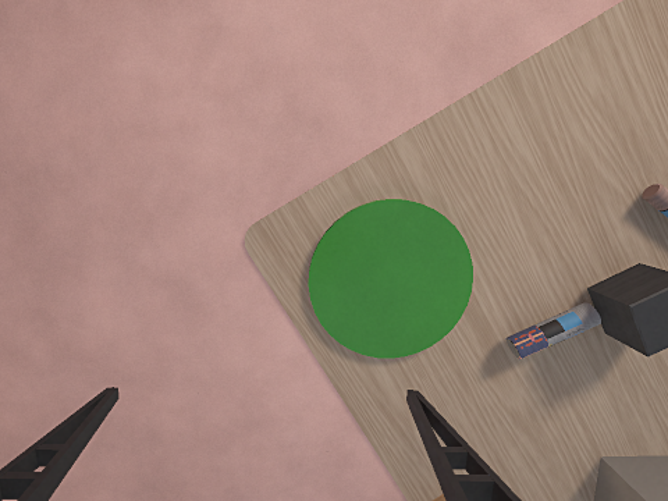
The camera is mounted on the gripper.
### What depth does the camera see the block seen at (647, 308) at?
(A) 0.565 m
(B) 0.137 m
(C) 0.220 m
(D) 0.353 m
(C) 0.220 m

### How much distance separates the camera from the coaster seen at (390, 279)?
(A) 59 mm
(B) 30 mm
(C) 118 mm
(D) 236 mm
(D) 236 mm

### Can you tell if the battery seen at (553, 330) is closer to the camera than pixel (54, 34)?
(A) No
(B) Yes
(A) No

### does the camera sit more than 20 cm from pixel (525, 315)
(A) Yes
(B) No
(A) Yes

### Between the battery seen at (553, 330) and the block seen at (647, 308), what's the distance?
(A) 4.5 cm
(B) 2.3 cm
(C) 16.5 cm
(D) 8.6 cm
(A) 4.5 cm

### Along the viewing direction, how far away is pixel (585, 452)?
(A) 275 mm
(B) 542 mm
(A) 275 mm

